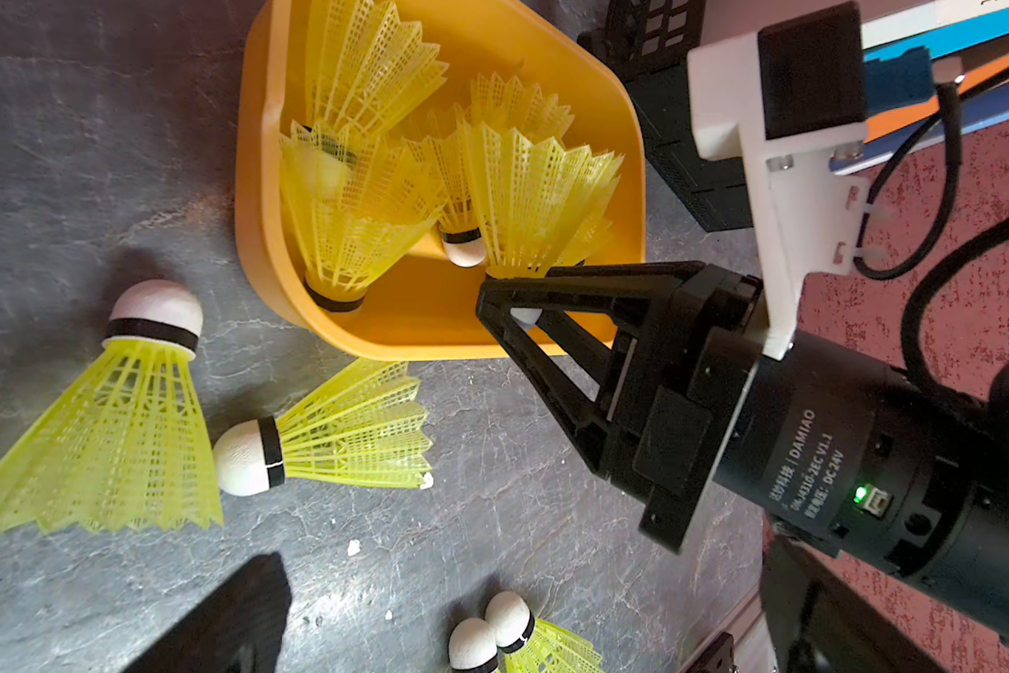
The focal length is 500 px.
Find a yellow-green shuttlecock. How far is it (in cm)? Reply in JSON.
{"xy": [373, 63], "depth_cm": 20.3}
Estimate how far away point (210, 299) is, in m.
0.202
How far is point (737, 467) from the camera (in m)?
0.153
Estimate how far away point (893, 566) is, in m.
0.143
